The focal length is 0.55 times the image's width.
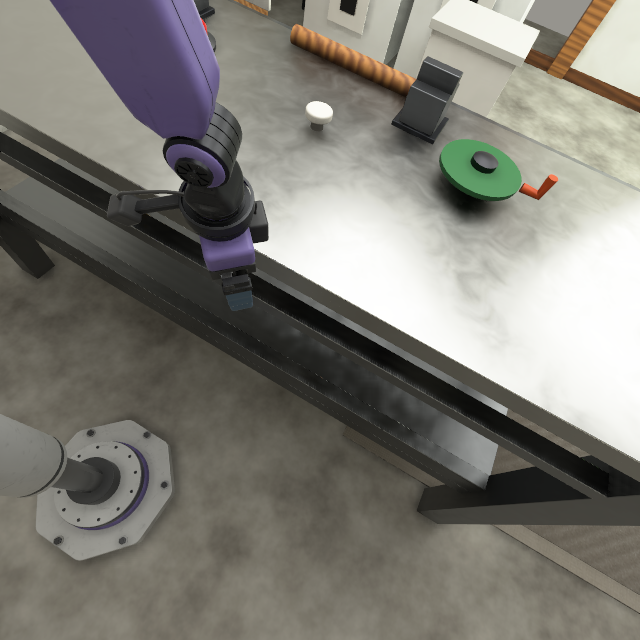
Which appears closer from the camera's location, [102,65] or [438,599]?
[102,65]

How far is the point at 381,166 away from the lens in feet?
2.083

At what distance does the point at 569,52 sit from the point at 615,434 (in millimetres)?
3556

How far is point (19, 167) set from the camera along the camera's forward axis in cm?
70.8

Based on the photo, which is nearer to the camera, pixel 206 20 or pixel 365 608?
pixel 206 20

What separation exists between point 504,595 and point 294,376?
97.6cm

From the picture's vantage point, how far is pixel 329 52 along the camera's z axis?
75.0cm

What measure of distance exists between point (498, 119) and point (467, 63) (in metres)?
0.786

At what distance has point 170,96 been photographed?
0.715ft

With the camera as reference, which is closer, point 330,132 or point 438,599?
point 330,132

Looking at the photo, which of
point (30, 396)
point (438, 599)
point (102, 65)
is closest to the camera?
point (102, 65)

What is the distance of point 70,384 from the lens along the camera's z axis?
1.235m

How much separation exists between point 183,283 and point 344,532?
0.926 meters

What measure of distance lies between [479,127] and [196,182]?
0.689m

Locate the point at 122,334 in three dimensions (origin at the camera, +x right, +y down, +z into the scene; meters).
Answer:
(-0.729, 0.054, 1.347)

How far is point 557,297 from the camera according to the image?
21.71 inches

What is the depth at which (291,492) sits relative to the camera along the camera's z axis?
1.182 metres

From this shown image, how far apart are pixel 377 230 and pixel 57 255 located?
1.459 meters

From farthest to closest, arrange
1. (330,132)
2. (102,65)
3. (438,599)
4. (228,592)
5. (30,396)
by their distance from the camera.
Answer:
(30,396)
(438,599)
(228,592)
(330,132)
(102,65)

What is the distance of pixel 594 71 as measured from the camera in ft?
9.248

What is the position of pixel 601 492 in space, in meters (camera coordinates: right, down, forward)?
(0.433, 0.265, 0.561)

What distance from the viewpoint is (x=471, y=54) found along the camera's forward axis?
1825mm

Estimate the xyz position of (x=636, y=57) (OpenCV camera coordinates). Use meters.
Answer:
(2.304, -1.911, 2.656)
